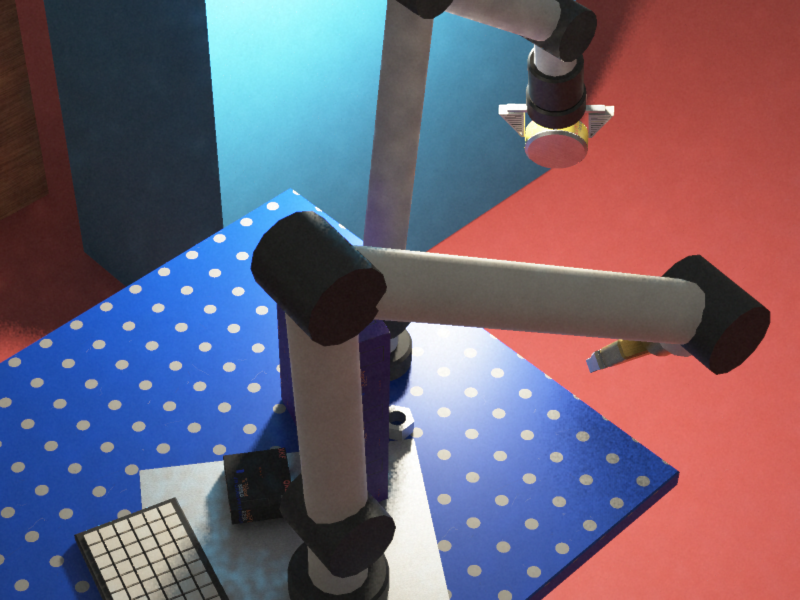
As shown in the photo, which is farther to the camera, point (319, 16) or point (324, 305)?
point (319, 16)

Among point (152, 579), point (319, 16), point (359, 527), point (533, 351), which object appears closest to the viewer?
point (359, 527)

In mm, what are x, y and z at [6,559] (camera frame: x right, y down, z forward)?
(-468, 309, 2014)

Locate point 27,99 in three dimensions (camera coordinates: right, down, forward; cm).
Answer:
(-72.2, -38.9, 327.9)

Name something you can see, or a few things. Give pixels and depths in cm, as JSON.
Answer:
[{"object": "can", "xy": [556, 145], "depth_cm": 226.9}]

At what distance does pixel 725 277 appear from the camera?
1816 millimetres

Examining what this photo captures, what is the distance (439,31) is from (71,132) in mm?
702

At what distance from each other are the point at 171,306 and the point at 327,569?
551 millimetres

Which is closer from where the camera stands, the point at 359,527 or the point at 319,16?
the point at 359,527

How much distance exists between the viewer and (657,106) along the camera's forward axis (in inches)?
145.67

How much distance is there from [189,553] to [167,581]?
46 mm

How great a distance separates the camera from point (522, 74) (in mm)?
3264

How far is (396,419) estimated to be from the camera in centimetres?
217.4

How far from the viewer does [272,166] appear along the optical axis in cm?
285.2

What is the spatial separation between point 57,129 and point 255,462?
1.72m

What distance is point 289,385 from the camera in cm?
213.8

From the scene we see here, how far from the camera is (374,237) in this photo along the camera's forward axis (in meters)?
2.08

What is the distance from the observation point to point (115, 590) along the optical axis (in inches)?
77.33
